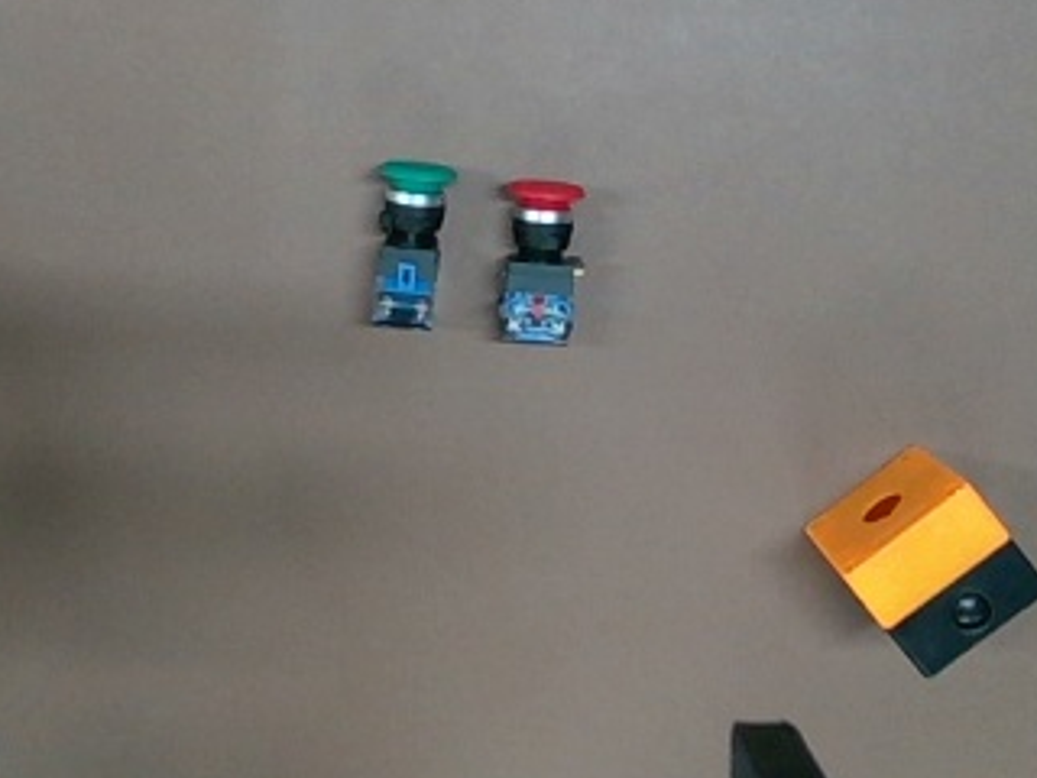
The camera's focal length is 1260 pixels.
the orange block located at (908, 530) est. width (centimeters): 7.1
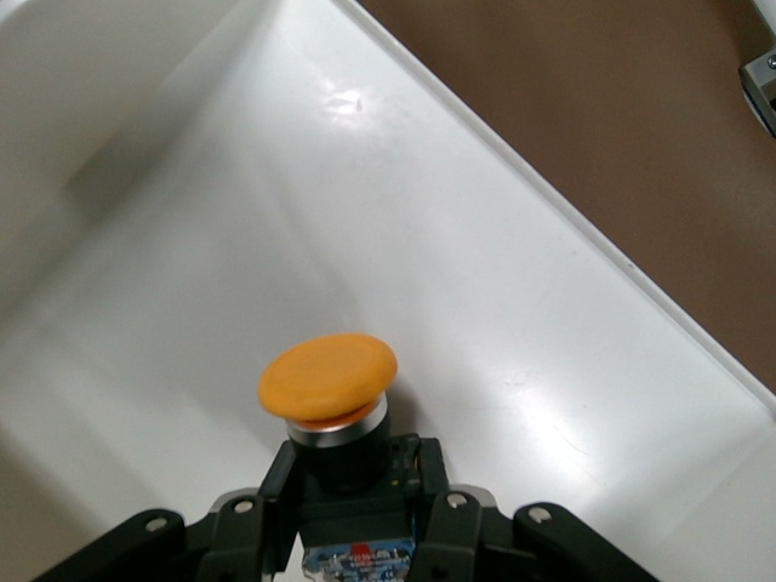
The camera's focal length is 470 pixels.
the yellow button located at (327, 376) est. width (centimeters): 4.0
